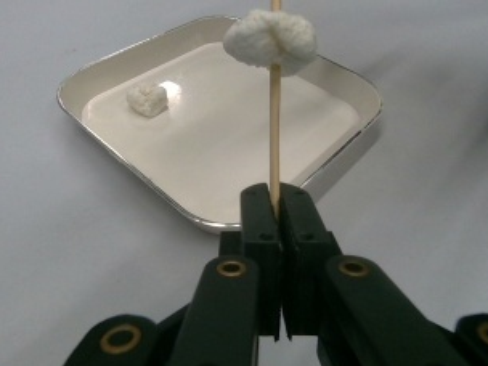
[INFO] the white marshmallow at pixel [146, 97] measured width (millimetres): 23
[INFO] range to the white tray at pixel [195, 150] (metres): 0.19
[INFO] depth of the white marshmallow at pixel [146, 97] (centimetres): 20
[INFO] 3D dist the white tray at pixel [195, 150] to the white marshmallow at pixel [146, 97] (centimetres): 4
